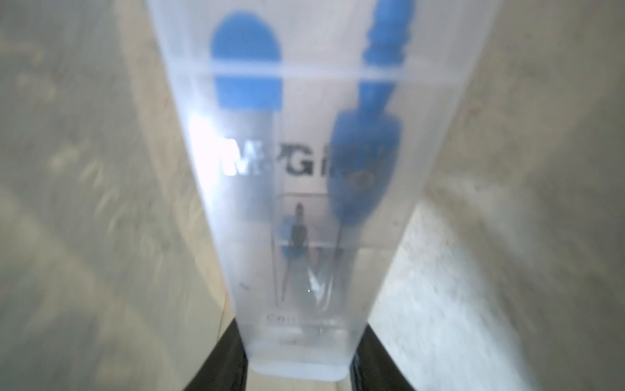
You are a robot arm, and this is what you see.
The surface at (256, 348) lies at a distance from the surface at (242, 368) of about 1.1 centimeters.
Between the surface at (364, 361) and the surface at (261, 363), the distance is 3.9 centimeters.
Measured from the camera, the surface at (365, 363) is 6.9 centimeters away.
